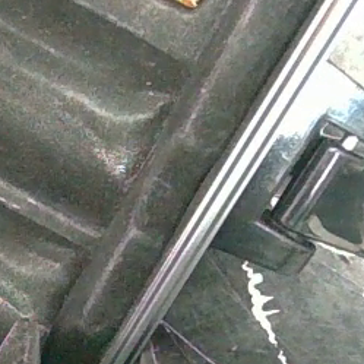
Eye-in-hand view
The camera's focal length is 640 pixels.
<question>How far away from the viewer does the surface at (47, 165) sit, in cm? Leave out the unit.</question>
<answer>14.5</answer>
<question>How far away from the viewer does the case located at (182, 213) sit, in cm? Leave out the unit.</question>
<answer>12.0</answer>
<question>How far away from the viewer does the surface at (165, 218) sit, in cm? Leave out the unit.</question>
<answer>12.1</answer>
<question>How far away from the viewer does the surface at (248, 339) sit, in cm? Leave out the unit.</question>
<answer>16.8</answer>
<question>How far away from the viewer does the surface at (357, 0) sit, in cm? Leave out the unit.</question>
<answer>10.5</answer>
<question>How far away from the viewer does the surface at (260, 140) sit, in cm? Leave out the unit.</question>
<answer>11.0</answer>
